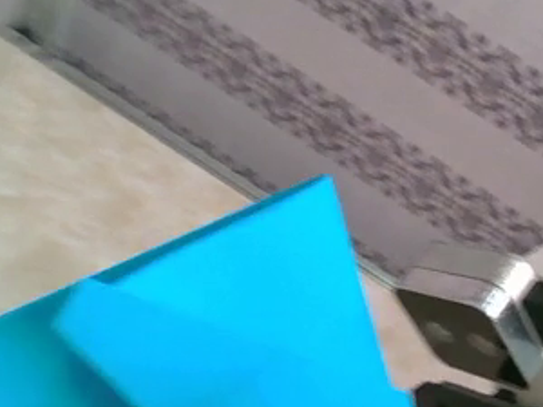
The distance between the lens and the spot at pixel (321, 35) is 73 cm.
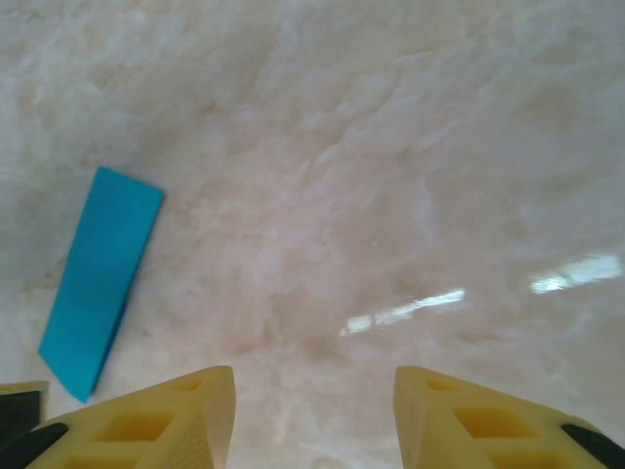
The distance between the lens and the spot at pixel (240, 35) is 31 cm.
